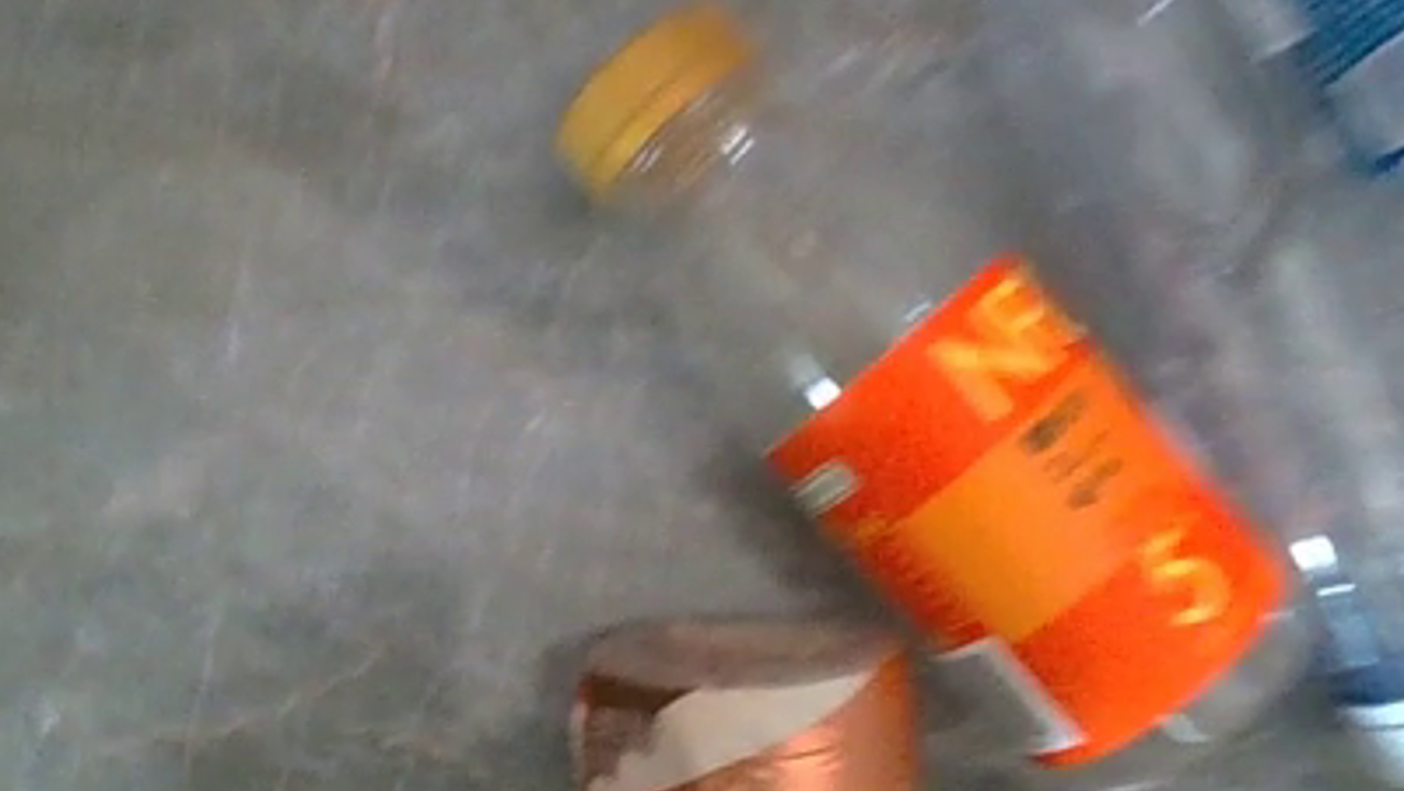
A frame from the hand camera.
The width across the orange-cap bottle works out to 56 millimeters.
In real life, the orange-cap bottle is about 156 millimeters long.
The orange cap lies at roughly 247 millimeters from the camera.
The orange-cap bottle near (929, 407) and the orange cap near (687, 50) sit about 77 millimeters from each other.
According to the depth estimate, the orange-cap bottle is 228 millimeters from the camera.
